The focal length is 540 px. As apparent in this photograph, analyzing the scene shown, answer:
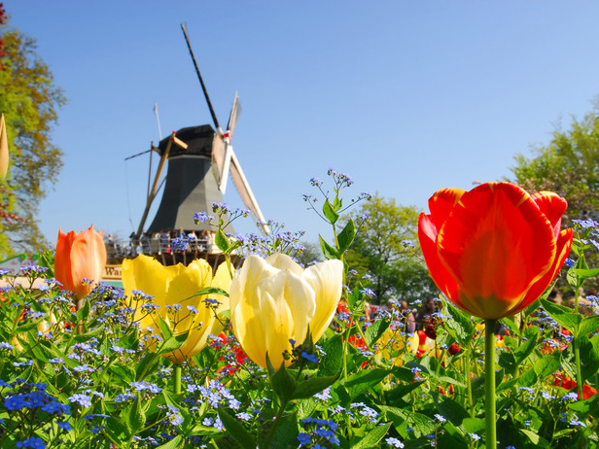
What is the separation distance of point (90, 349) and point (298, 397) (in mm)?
1040

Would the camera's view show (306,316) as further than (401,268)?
No

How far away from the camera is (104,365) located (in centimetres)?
154

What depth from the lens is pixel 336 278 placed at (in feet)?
3.72

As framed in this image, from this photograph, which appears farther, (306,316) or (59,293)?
(59,293)

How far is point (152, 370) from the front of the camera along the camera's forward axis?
1.58 m

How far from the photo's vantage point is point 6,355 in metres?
1.56

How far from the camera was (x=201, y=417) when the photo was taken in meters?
1.24

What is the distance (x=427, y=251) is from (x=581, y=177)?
29.9m

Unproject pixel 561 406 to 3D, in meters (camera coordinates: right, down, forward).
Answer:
(0.74, 0.51, 1.55)

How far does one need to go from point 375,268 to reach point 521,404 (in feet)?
120

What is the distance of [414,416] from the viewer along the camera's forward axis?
1307 millimetres

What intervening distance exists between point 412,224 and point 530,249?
3809cm

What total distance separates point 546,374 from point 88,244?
1775 mm

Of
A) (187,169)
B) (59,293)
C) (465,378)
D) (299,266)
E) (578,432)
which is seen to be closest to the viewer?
(299,266)

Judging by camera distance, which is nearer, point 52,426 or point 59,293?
point 52,426

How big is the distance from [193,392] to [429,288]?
122ft

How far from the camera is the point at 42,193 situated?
22.9m

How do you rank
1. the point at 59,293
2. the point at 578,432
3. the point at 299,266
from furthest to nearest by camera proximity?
1. the point at 59,293
2. the point at 578,432
3. the point at 299,266

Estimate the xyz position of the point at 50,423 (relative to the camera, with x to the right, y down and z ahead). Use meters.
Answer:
(-0.63, 0.50, 1.34)

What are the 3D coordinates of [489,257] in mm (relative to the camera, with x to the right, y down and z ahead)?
(351, 60, 1011)

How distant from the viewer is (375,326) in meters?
1.60

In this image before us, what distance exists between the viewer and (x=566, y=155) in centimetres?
2929
